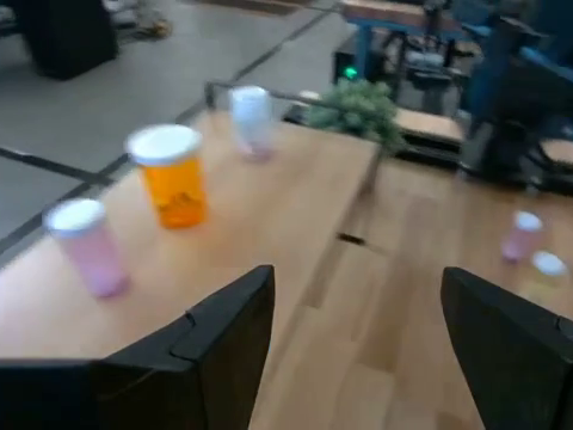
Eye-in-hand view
Which direction, right or left, must x grow across the image so that the pink bottle seen at (74, 220) gets a smaller x than the small green potted plant seen at (361, 117)? -> right
Which way in the image would the small green potted plant seen at (361, 117) need to slide to cover the pink bottle seen at (74, 220), right or left? -> left
Which of the pink bottle seen at (74, 220) or the small green potted plant seen at (361, 117) survives longer if the picture is cropped upward from its bottom? -> the small green potted plant
